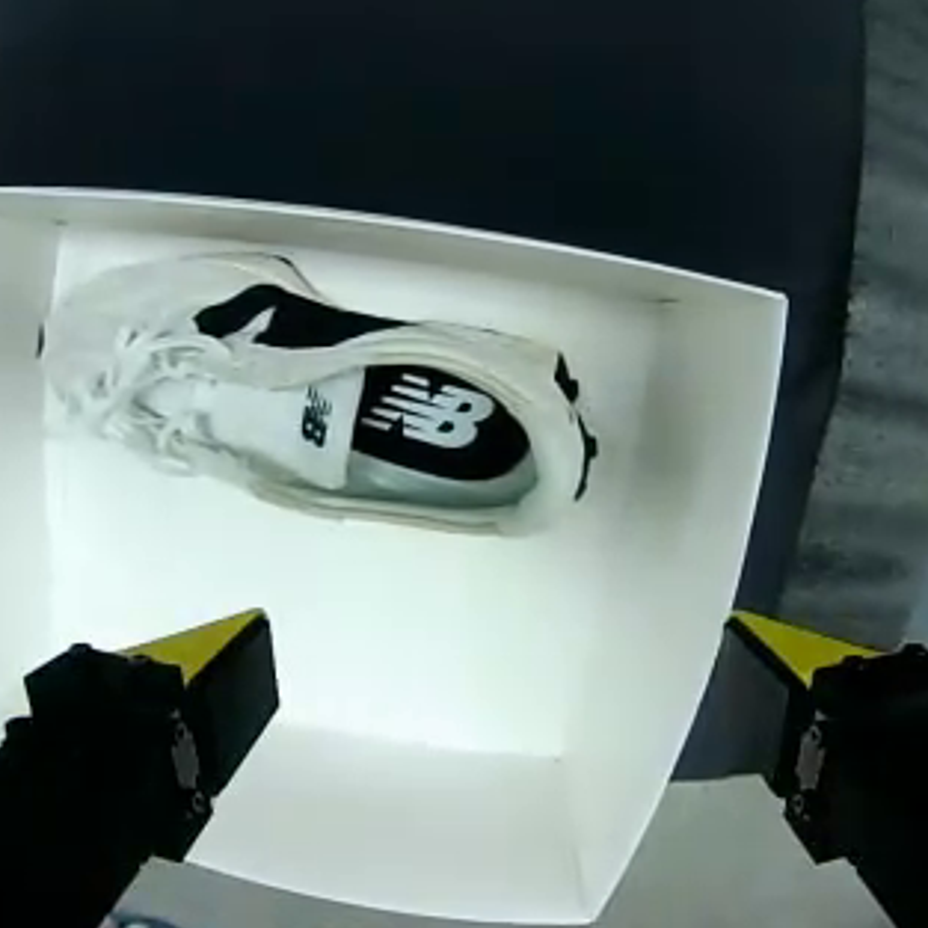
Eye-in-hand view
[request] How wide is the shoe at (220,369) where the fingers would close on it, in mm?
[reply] ~87 mm
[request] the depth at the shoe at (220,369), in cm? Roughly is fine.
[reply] ~24 cm
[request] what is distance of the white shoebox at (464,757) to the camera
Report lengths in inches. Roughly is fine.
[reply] ~14 in
